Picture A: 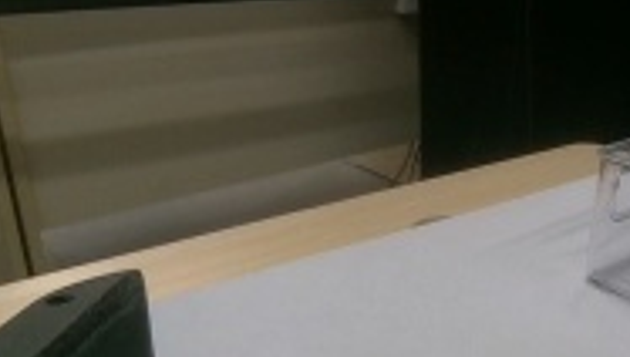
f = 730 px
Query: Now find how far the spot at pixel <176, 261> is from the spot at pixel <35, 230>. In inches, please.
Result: 44.8 inches
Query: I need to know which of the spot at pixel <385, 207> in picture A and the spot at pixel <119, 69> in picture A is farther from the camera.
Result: the spot at pixel <119, 69> in picture A
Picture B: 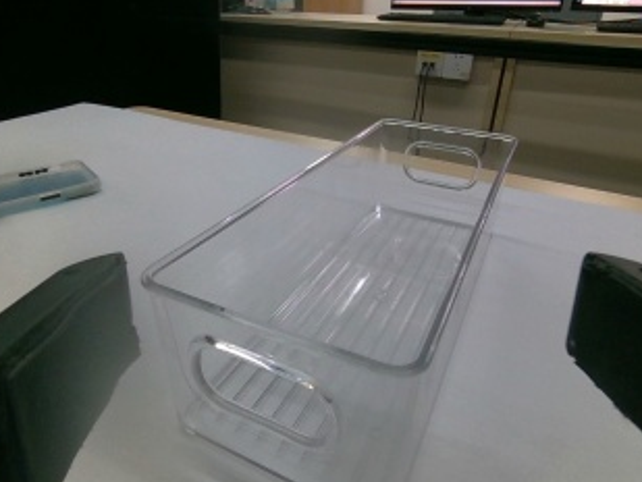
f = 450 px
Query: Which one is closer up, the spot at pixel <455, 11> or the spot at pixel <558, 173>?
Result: the spot at pixel <558, 173>
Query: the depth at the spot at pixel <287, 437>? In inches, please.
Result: 6.4 inches
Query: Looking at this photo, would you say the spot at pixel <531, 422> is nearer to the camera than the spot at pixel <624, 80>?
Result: yes
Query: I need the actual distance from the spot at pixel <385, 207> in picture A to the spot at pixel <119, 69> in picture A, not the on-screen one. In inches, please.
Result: 42.4 inches
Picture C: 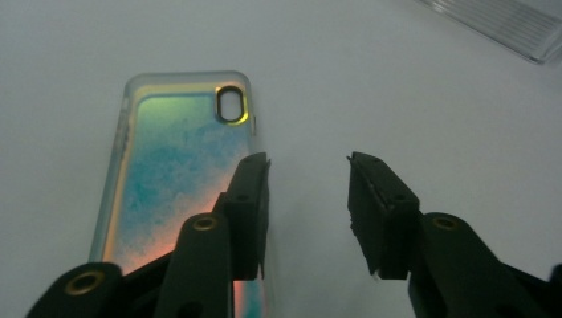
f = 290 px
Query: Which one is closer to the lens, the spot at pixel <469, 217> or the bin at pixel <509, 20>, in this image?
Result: the spot at pixel <469, 217>
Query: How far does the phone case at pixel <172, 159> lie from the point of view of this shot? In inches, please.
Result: 6.2 inches
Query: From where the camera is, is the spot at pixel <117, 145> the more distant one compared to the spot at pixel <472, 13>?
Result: no
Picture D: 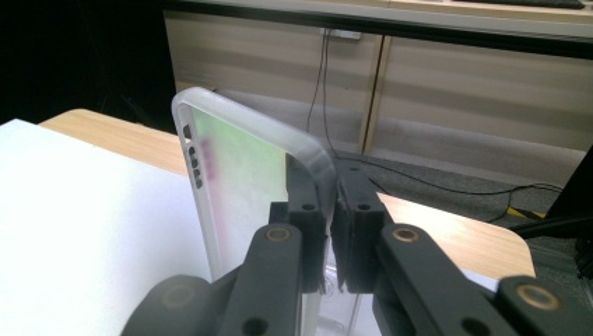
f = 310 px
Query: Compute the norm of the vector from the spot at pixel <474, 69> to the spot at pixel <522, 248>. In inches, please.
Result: 42.3 inches
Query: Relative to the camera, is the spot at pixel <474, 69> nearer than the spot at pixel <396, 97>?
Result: yes
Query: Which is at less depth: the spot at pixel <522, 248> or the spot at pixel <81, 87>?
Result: the spot at pixel <522, 248>
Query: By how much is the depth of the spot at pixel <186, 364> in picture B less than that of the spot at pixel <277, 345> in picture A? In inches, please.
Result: 6.7 inches
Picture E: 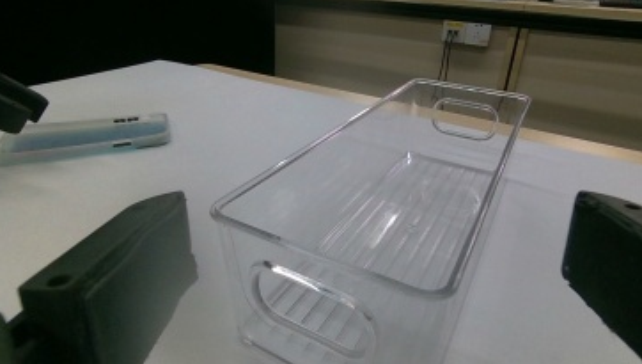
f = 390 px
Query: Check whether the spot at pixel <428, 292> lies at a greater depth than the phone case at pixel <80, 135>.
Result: no
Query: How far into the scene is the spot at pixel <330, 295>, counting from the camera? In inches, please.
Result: 5.4 inches
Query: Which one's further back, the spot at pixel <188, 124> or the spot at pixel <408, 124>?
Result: the spot at pixel <188, 124>
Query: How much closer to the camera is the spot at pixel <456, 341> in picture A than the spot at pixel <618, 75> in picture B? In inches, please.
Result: 37.3 inches
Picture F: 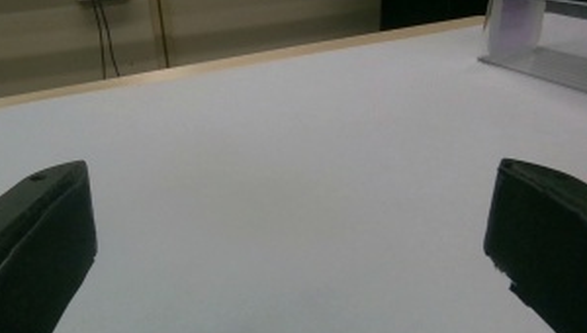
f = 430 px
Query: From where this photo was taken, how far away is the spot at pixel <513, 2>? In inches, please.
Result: 16.9 inches
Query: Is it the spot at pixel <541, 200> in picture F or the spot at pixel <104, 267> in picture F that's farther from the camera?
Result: the spot at pixel <104, 267> in picture F
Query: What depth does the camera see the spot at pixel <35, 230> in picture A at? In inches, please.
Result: 59.1 inches
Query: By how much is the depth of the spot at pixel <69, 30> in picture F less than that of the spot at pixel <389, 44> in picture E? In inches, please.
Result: 11.0 inches
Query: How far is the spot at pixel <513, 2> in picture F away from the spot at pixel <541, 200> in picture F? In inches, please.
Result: 16.3 inches
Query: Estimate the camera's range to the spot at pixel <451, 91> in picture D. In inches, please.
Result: 50.6 inches
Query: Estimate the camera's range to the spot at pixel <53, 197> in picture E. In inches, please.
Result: 12.1 inches
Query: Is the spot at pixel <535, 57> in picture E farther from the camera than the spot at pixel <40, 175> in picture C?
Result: yes
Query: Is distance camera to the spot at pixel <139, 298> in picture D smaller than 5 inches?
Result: no
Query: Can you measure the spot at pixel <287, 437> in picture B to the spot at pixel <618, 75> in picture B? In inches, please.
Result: 58.7 inches
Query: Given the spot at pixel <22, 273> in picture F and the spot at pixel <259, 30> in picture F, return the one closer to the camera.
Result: the spot at pixel <22, 273> in picture F
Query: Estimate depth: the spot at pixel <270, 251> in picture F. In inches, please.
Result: 8.8 inches
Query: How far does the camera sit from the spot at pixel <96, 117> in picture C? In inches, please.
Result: 6.7 inches
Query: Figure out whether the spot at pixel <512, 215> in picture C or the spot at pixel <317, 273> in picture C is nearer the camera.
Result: the spot at pixel <317, 273> in picture C
